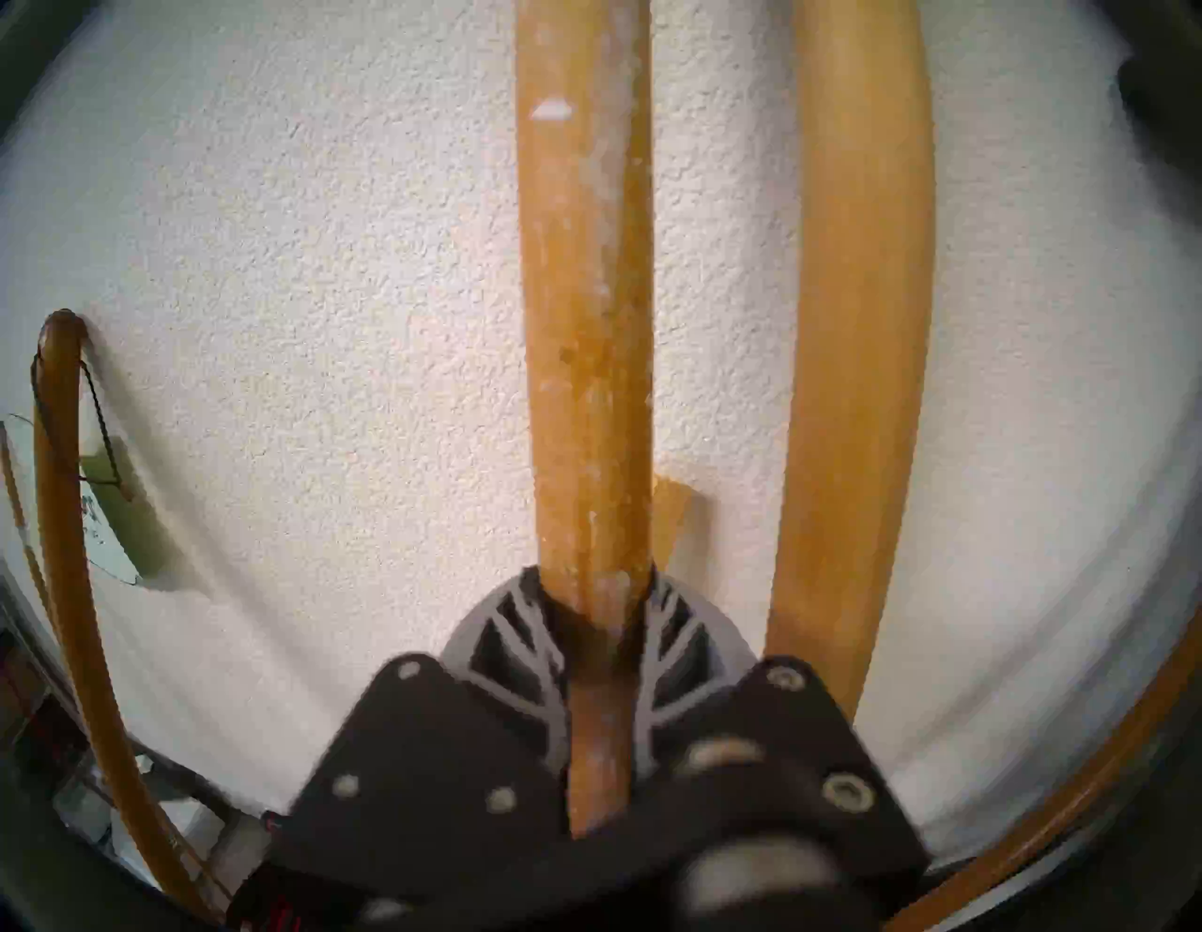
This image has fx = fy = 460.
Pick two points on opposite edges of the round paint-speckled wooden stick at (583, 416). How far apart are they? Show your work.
Physical size: about 2.2 cm
Edge pixels: (531, 417), (651, 415)
Apparent size = sqrt((651 - 531)^2 + (417 - 415)^2) = 120 px
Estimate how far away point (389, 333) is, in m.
0.19
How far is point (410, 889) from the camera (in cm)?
3.8
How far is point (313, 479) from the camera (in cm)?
23.2
